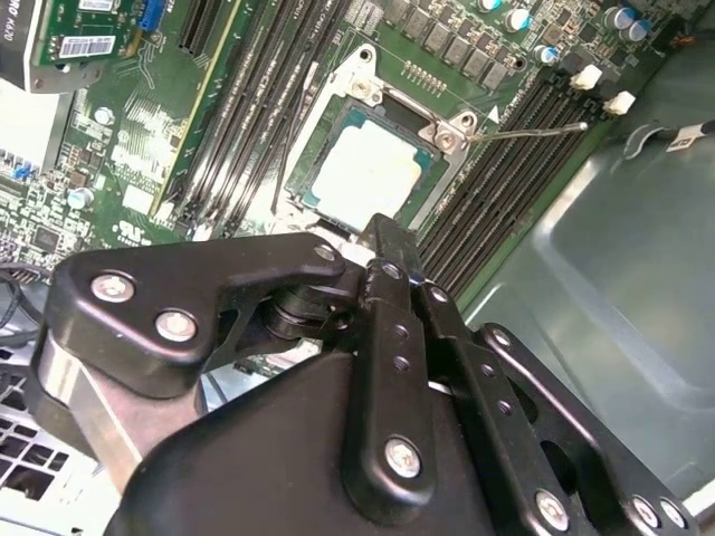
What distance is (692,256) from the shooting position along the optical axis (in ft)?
0.500

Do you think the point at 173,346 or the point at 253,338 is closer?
the point at 173,346

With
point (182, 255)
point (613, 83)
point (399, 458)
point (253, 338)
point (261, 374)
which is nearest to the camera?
point (399, 458)

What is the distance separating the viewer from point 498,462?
7.1 cm

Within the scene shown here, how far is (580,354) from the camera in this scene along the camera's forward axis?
0.569 feet

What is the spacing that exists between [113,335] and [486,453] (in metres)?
0.062

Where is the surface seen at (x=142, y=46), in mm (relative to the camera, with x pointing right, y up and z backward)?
(-95, 98, -195)

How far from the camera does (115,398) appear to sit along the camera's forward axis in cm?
6.4

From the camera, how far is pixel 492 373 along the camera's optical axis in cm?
9.5

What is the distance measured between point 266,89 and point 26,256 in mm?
164

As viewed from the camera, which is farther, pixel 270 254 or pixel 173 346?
pixel 270 254

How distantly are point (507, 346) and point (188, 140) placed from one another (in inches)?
5.94

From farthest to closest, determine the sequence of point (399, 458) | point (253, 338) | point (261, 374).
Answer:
point (261, 374), point (253, 338), point (399, 458)

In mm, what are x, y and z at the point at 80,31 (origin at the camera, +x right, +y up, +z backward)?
(-91, 78, -145)

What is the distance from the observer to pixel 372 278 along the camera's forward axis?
4.54 inches

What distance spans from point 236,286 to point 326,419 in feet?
0.106

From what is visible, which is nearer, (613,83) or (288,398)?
(288,398)

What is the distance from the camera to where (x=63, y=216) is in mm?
231

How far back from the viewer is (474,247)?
240 mm

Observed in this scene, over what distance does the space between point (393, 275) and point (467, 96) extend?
4.88 inches

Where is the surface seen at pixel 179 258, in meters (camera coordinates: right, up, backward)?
(-0.033, 0.001, -0.083)

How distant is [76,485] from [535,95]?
307 millimetres

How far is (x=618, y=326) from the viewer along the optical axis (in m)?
0.165
